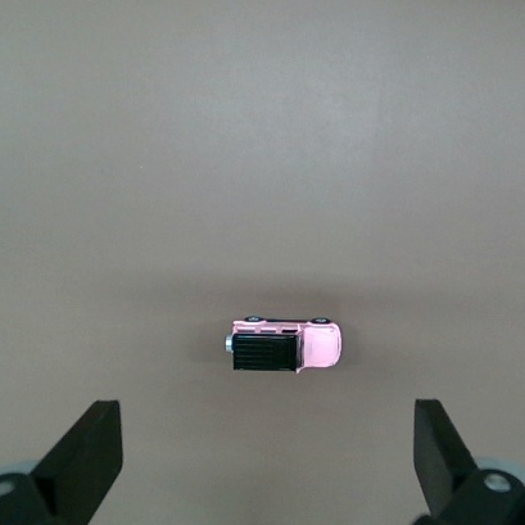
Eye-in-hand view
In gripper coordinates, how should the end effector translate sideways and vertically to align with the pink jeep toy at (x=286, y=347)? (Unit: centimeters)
left by 0.5 / down by 10.8

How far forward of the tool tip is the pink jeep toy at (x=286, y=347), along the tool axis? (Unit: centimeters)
37.5

